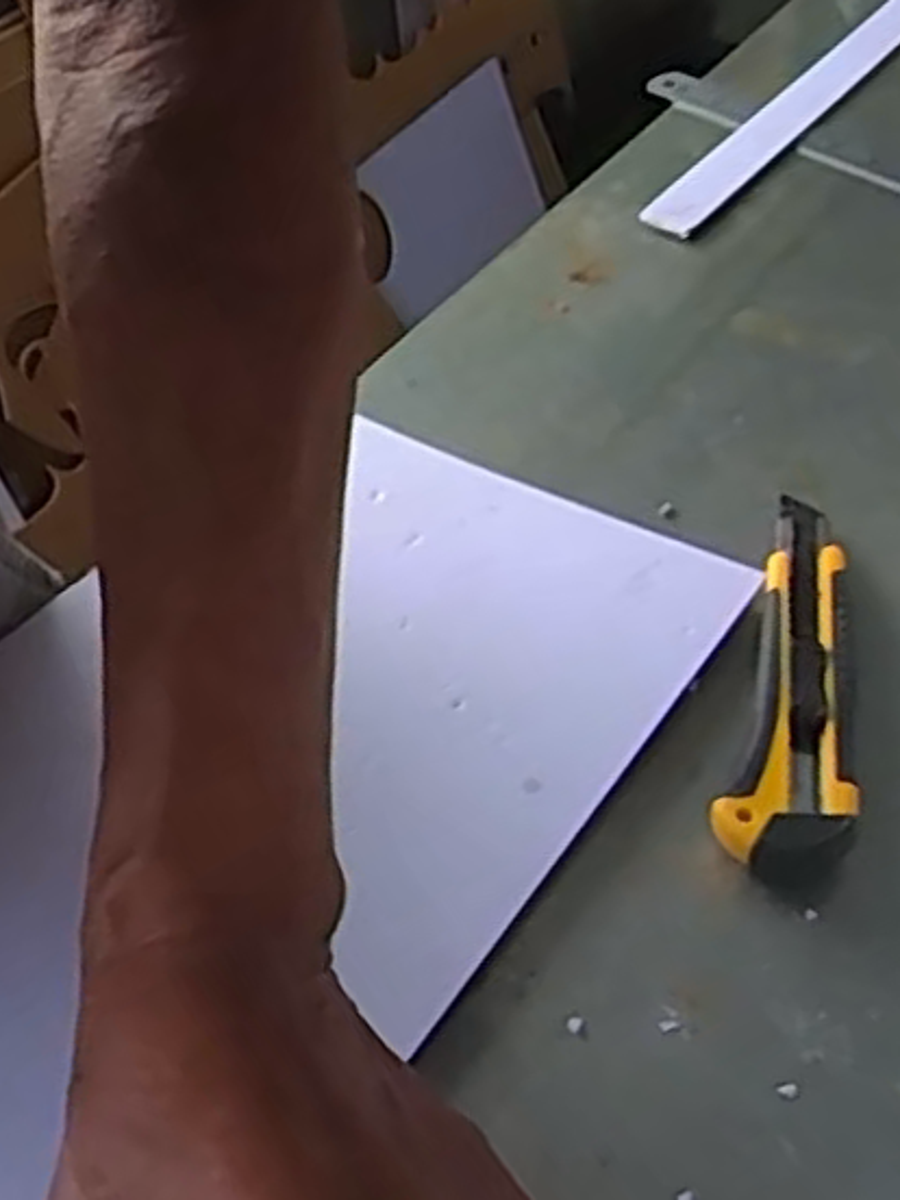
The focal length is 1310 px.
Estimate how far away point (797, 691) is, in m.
0.442
